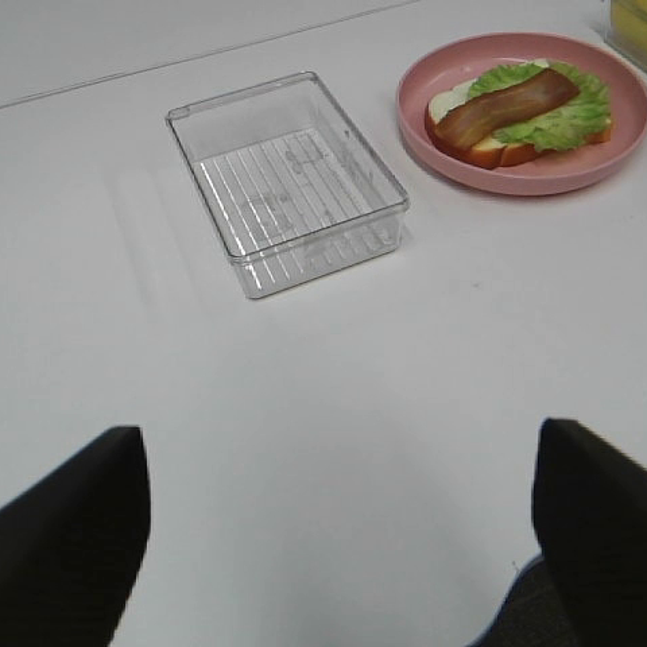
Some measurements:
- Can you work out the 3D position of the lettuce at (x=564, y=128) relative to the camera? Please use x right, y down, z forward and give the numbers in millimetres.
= (182, -133, 539)
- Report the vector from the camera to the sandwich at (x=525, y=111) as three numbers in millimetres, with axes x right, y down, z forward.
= (152, -149, 546)
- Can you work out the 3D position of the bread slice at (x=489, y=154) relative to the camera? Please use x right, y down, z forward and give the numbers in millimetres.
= (121, -112, 533)
